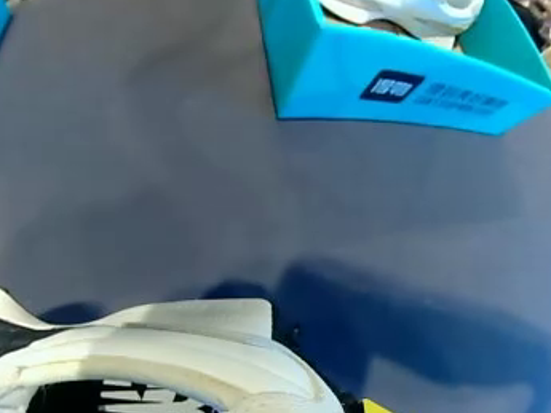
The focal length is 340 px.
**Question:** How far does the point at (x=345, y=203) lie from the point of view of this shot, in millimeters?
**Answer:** The camera is 349 millimeters from the point at (x=345, y=203).

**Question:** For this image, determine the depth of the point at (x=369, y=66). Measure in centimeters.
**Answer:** The point at (x=369, y=66) sits about 28.7 centimeters away.

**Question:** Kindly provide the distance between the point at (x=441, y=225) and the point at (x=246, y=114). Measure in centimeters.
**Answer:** That's roughly 26.1 centimeters.

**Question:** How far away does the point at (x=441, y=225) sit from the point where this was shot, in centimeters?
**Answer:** Approximately 37.0 centimeters.

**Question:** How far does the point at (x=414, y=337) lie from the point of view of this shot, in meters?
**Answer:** The depth is 0.317 meters.

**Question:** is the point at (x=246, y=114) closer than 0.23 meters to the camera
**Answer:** no

